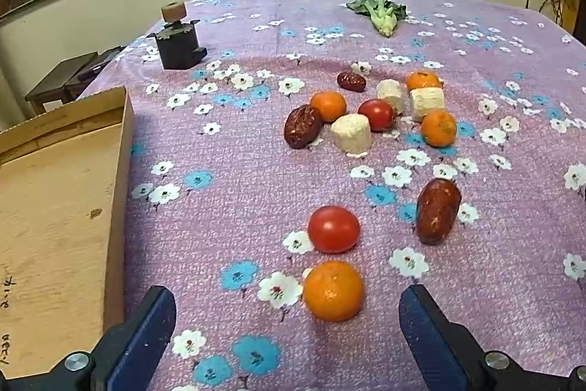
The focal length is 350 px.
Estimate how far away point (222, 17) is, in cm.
59.3
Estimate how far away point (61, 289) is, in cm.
19.6
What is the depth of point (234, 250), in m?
0.226
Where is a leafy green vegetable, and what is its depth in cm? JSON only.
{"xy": [380, 11], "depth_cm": 49.4}
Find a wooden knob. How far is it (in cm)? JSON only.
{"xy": [173, 13], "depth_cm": 40.1}
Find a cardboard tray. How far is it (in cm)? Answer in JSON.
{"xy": [20, 286], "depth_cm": 19.7}
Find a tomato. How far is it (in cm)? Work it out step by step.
Location: (333, 230)
Edge pixels: (307, 225), (359, 234)
Span in pixels = √((359 − 307)² + (234 − 225)²) = 53 px
True span ≈ 3.2 cm
Distance = focal length × true span / span in pixels = 350 × 3.2 / 53 = 21.1 cm
